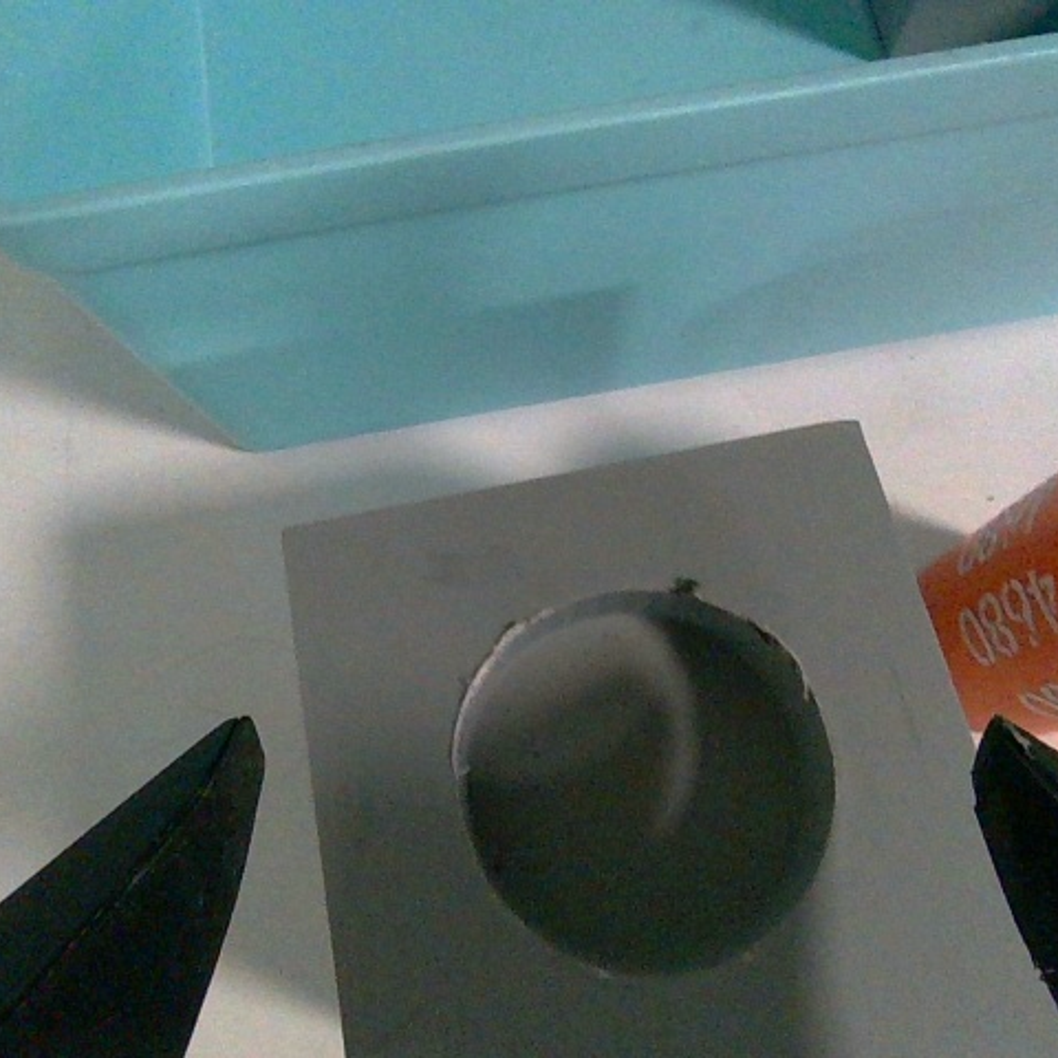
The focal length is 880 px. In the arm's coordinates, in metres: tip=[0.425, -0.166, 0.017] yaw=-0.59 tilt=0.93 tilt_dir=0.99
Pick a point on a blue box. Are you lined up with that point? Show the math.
Blue box: pixel (371, 214)
Going straight down, the gripper lands at: (584, 755)
Gap right in the picture ≈ -0.031 m
Gap up in the picture ≈ 0.075 m
Picture right, in the arm's axes = (cos(yaw), sin(yaw)) = (cos(-0.59), sin(-0.59)) = (0.831, -0.556)
Picture up, in the arm's axes = (-sin(yaw), cos(yaw)) = (0.556, 0.831)
Move = gap right · picture right + gap up · picture up = -0.031 · (0.831, -0.556) + 0.075 · (0.556, 0.831) = (0.016, 0.080) m
New position = tip + move = (0.425, -0.166) + (0.016, 0.080) = (0.441, -0.086) m
Distance to move = √(0.016² + 0.080²) = 0.082 m
Lined up (within 0.02 m)? 0.082 ≥ 0.02, so no
